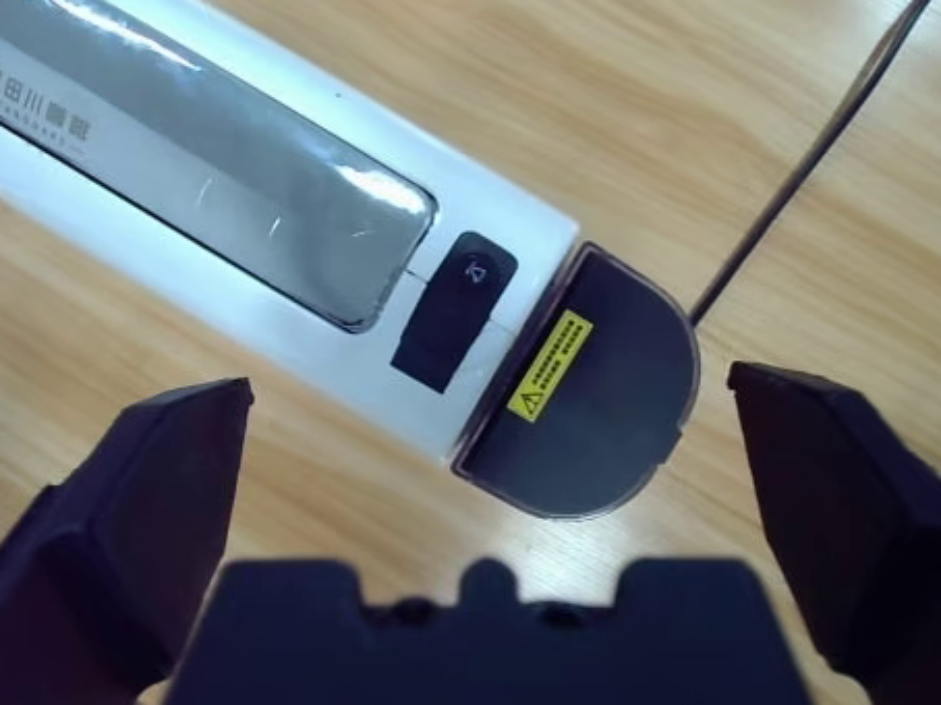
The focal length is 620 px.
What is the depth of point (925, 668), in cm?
7.4
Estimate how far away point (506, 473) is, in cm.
24.2
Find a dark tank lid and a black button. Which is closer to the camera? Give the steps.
Dark tank lid: at (595, 386), depth ≈ 24.0 cm
Black button: at (450, 301), depth ≈ 18.7 cm
Comparison: 18.7 < 24.0
Closer to the camera: black button
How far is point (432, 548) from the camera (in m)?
0.411
